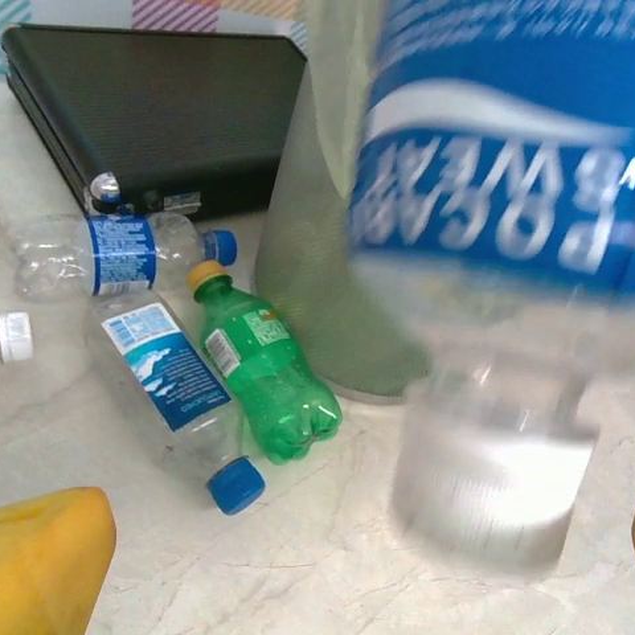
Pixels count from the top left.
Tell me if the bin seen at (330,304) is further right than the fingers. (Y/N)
N
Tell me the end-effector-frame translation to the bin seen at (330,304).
left by 2.6 cm, down by 7.2 cm, forward by 25.0 cm
